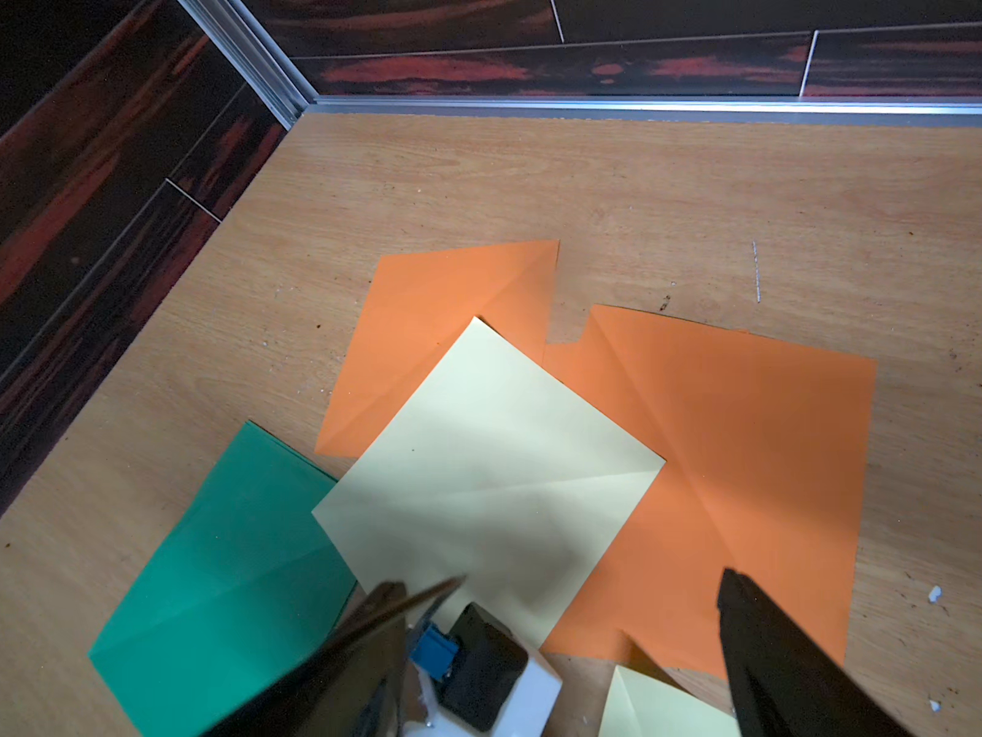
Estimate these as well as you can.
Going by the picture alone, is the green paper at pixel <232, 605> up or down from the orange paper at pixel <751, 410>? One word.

down

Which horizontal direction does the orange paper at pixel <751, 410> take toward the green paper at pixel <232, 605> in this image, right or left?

left

